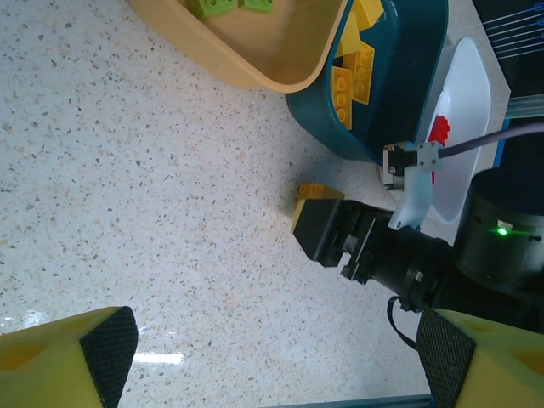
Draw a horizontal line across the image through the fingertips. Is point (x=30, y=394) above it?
No.
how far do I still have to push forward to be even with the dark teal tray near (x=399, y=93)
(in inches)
Around 14.0 inches forward.
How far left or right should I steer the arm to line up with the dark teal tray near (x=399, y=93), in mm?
149 millimeters right to line up with the dark teal tray near (x=399, y=93).
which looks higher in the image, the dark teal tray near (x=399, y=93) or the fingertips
The dark teal tray near (x=399, y=93) is higher in the image.
